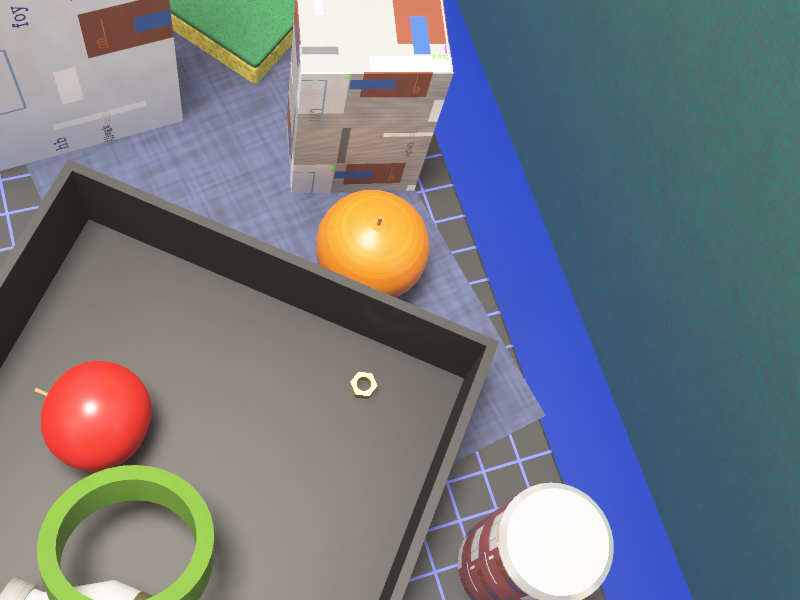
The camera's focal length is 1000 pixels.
For this image, determine the depth of the nut at (363, 377).
[A] 149 cm
[B] 69 cm
[B]
How much distance separates the camera from the box at (364, 92)?
[A] 96 cm
[B] 26 cm
[C] 62 cm
[D] 40 cm
[C]
How much extra depth does pixel (542, 145) have over the can at (538, 547)?
[A] 39 cm
[B] 18 cm
[C] 86 cm
[C]
From the camera, how far is pixel (628, 538)?
[A] 75 cm
[B] 132 cm
[B]
Tell me: pixel (538, 519) or pixel (740, 397), which is nearer the camera?
[A] pixel (538, 519)
[B] pixel (740, 397)
[A]
At what distance from the camera does pixel (289, 463) appear?
[A] 131 cm
[B] 33 cm
[C] 66 cm
[D] 260 cm
[C]
Give me the depth of pixel (474, 546).
[A] 22 cm
[B] 61 cm
[C] 102 cm
[D] 36 cm
[B]
